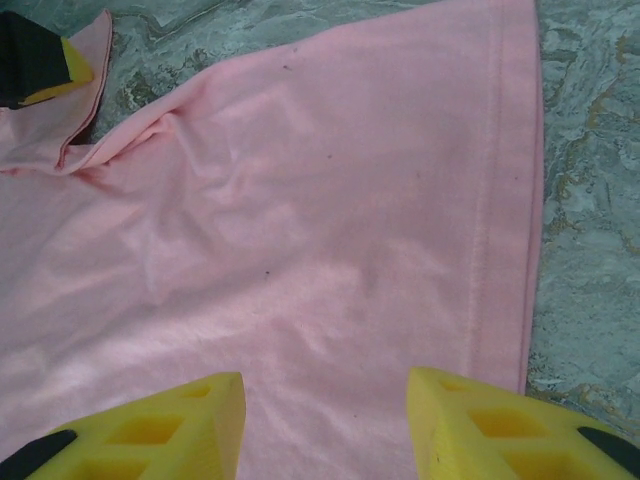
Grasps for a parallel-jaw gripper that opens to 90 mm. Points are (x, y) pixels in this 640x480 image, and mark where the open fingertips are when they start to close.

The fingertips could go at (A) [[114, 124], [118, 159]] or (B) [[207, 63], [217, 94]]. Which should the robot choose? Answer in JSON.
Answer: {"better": "A", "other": "misses"}

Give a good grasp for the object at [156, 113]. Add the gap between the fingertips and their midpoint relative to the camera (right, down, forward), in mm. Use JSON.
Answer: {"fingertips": [[134, 103], [141, 153]], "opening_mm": 50, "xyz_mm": [-145, -89, 307]}

